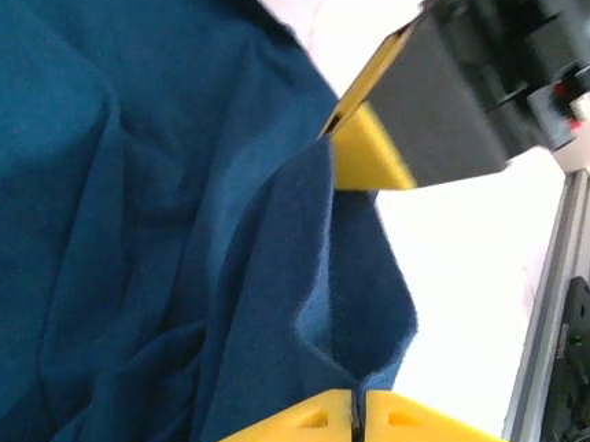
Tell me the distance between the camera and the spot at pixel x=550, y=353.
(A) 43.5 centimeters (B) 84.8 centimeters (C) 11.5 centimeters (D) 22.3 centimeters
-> (A) 43.5 centimeters
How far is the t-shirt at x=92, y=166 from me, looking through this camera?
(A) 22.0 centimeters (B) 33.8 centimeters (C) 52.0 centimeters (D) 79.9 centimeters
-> (A) 22.0 centimeters
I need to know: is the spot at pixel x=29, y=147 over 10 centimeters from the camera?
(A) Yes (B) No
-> (A) Yes
